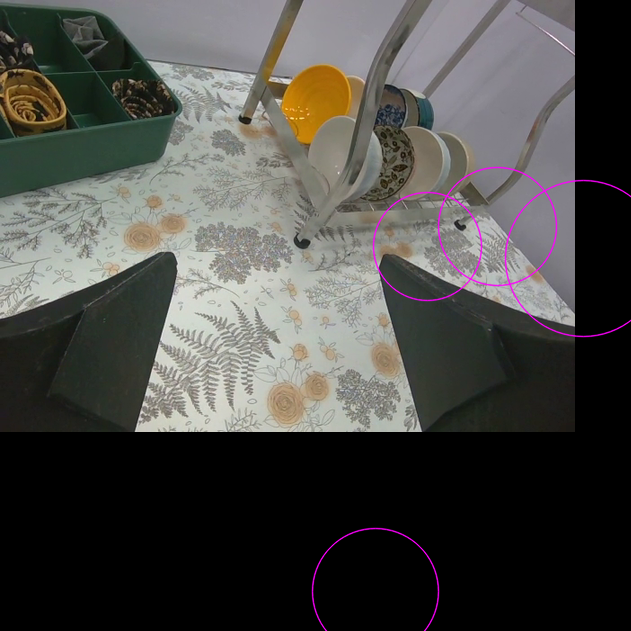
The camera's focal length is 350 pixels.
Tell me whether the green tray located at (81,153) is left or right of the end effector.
left
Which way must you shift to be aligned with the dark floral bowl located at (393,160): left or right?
right
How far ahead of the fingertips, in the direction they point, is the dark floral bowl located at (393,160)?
~30.1 cm
